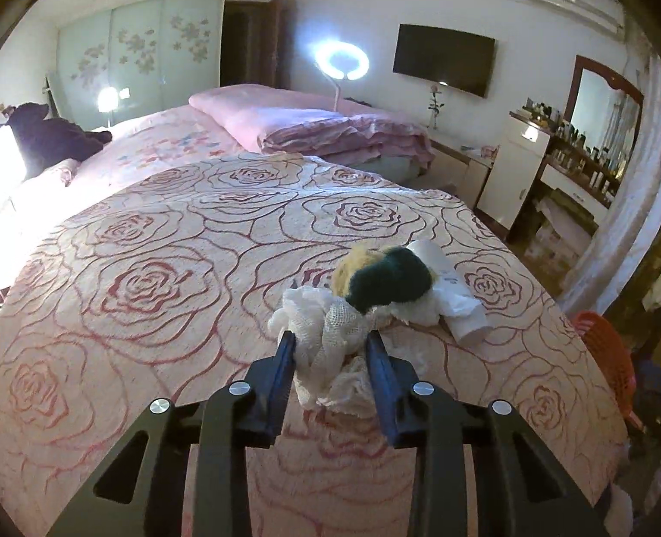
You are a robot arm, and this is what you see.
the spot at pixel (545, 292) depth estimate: 23cm
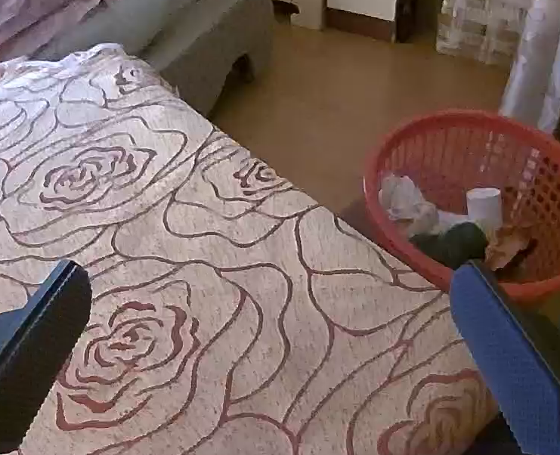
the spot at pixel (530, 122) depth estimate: 85cm
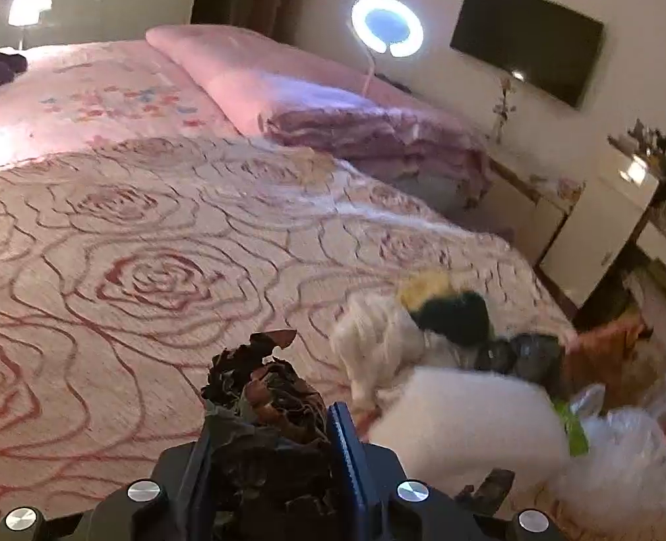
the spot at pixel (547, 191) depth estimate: 164cm
